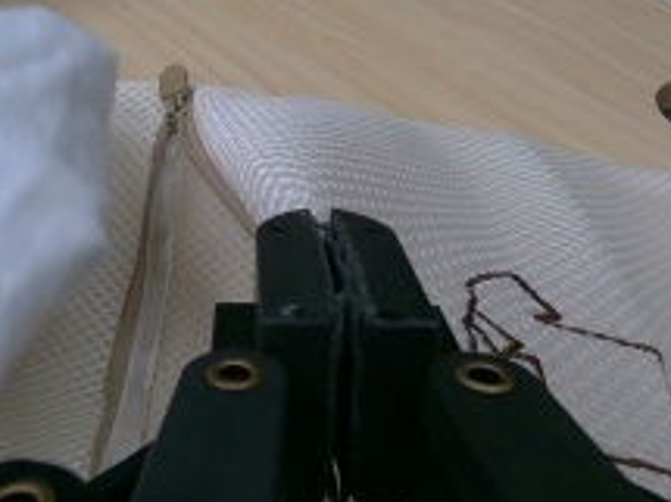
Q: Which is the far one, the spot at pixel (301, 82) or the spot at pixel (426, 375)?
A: The spot at pixel (301, 82) is the farther one.
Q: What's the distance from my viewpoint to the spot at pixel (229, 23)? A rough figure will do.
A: 354 millimeters.
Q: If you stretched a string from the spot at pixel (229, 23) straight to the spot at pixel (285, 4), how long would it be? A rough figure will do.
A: approx 37 millimeters
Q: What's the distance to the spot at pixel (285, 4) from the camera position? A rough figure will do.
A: 371 millimeters or so.
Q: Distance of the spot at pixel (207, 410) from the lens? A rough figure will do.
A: Somewhere near 63 millimeters.
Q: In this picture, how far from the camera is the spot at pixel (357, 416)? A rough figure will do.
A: Depth: 77 millimeters.
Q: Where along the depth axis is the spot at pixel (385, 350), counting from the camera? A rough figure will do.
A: Roughly 75 millimeters.
